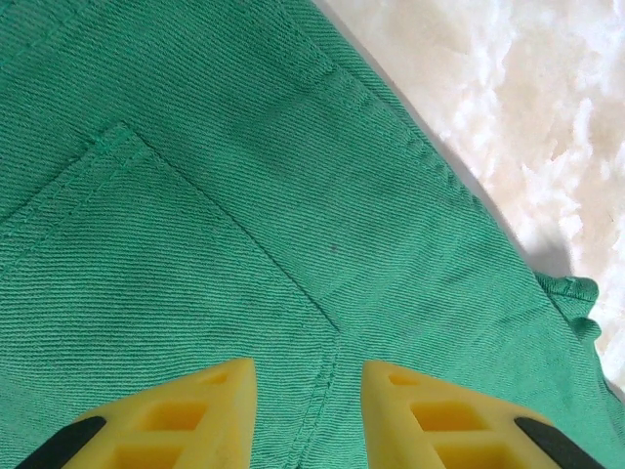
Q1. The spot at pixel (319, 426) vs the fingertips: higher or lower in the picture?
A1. lower

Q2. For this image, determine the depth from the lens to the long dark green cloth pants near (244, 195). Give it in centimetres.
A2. 14.3 cm

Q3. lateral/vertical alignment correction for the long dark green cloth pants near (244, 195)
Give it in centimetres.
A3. 2.4 cm left / 2.3 cm up

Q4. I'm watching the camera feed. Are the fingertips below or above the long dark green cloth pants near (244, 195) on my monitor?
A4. below

